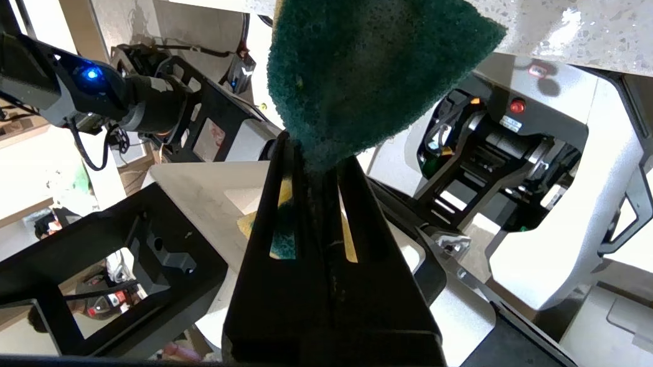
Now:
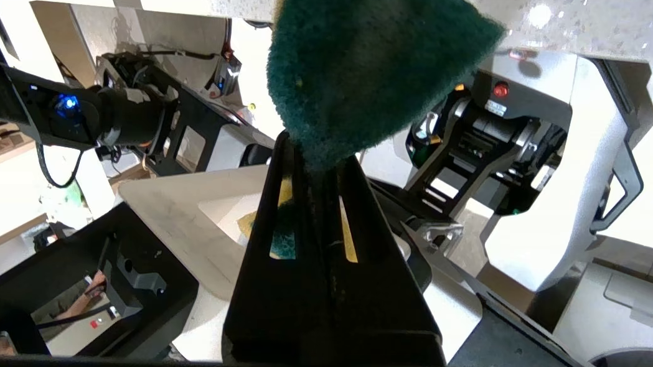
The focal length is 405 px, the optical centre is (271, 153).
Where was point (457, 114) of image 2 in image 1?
[471, 127]
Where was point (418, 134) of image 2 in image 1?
[430, 144]
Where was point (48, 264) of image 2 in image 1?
[77, 238]
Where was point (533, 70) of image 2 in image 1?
[552, 88]
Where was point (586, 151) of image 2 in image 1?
[600, 172]
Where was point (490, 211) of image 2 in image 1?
[497, 227]
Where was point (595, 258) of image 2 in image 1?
[599, 281]
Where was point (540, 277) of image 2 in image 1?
[543, 296]
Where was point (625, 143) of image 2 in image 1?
[640, 167]
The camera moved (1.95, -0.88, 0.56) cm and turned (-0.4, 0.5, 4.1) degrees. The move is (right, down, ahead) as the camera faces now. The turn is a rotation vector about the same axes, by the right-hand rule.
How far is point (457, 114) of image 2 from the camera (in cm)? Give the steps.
In image 1: (471, 127)
Lens distortion: small
Corrected for the turn = (471, 127) rotated by (0.4, -0.5, -4.1) degrees = (464, 110)
Parallax in x = 464 - 457 = 7 px, too small to triangulate
Estimated depth: about 94.7 cm
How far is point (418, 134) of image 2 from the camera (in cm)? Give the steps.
In image 1: (430, 144)
Lens distortion: small
Corrected for the turn = (430, 144) rotated by (0.4, -0.5, -4.1) degrees = (425, 130)
Parallax in x = 425 - 418 = 7 px, too small to triangulate
Estimated depth: about 104.0 cm
